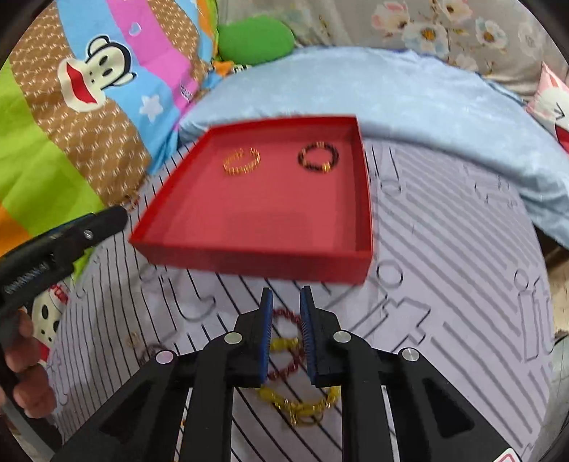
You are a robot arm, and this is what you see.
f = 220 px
### Could you tell me how far apart the surface at (197, 83) and the surface at (379, 91) really are? (in cm)
~46.7cm

### Which of the two, the surface at (239, 184) or the surface at (281, 301), is further from the camera?
the surface at (239, 184)

### Is the surface at (197, 83) at less than 28cm from the camera? Write 1 for yes and 0 for no.
0

### How far is the surface at (102, 297) from the surface at (281, 301)? (in cm)
~24.7cm

### So how far away from us is the surface at (102, 297) in this picture? (in cm)
~21.8cm

### Compared to the surface at (401, 361), how much farther from the lens is the surface at (467, 316)? (in cm)
~7.9cm

